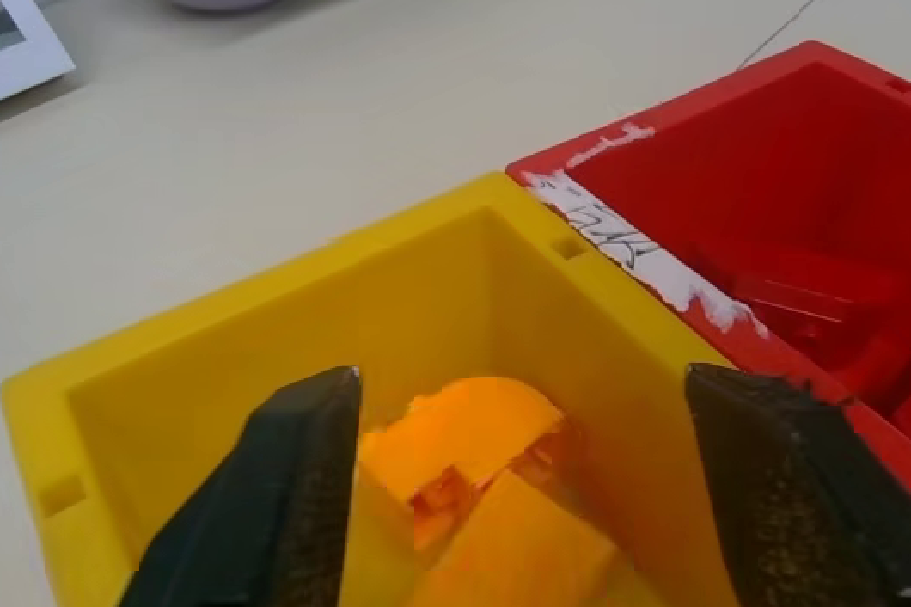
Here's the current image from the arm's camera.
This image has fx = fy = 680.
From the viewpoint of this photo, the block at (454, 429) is 0.171 metres away.
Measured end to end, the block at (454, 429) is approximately 0.045 metres.
